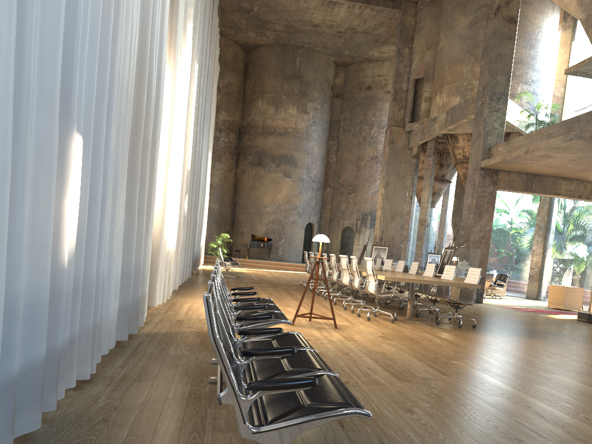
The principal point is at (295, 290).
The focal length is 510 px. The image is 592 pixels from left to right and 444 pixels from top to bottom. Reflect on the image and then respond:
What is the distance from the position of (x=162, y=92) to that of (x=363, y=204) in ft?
76.1

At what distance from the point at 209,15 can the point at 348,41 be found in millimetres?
14712

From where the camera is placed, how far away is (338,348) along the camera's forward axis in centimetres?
557

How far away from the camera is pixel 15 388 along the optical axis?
210 cm

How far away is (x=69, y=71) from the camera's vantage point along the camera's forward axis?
2.46 m

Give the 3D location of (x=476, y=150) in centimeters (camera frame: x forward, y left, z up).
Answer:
(1468, -520, 406)

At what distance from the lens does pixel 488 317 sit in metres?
10.8

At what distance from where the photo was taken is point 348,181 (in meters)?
28.3

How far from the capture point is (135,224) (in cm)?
445

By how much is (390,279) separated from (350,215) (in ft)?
68.3

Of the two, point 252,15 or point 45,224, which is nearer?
point 45,224

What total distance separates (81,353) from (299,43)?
26.3 m

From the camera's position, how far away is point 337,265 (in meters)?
12.0

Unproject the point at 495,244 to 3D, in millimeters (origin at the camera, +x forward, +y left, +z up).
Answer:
(38705, -15173, 3494)

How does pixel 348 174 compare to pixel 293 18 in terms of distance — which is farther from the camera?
pixel 348 174

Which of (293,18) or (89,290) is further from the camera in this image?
(293,18)

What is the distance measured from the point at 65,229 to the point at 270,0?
22.8m

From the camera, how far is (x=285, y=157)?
26.8m

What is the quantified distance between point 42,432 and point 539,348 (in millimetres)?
6471

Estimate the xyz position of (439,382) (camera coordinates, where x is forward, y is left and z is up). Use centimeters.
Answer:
(445, -126, -80)

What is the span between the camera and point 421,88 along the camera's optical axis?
72.5 ft

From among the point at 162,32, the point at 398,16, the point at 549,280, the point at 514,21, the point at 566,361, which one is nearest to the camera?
the point at 162,32

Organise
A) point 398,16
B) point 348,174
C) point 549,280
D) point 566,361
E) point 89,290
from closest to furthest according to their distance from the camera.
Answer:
point 89,290
point 566,361
point 398,16
point 348,174
point 549,280
